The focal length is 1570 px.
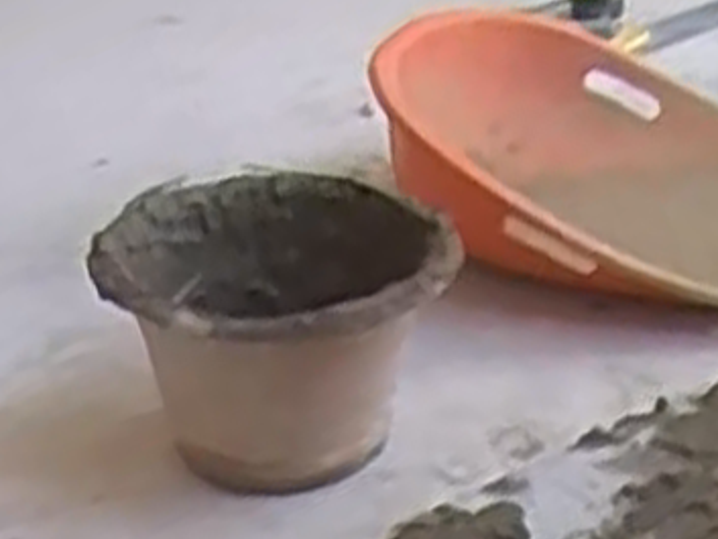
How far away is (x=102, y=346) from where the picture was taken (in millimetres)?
1266

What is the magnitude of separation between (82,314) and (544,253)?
15.06 inches

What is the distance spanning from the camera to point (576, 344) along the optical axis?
1254 millimetres

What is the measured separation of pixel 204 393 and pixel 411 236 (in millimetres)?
213

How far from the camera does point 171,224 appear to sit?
3.760 ft

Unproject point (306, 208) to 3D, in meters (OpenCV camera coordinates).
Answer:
(-0.040, -0.046, 1.191)

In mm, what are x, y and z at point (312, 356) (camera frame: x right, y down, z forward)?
(-30, 56, 1009)

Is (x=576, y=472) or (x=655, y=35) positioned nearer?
(x=576, y=472)

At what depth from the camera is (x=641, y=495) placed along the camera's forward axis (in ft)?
2.622

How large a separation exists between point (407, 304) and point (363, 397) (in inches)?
3.07

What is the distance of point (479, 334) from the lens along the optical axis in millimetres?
1256

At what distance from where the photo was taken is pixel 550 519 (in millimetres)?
778

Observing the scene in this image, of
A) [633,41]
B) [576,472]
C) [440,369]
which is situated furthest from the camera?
[633,41]

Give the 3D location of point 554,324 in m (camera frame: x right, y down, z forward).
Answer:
(0.156, 0.044, 1.267)

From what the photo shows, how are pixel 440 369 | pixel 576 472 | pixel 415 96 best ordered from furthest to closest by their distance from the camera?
pixel 415 96
pixel 440 369
pixel 576 472

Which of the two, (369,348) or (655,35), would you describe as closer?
(369,348)

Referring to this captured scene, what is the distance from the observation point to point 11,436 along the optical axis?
116.1 cm

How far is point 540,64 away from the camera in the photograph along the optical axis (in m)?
1.550

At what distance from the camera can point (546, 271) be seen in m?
1.275

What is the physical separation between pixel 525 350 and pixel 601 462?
434 millimetres

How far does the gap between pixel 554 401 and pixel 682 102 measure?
491mm

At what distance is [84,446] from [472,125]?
0.573 meters

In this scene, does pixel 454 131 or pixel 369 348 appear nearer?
pixel 369 348
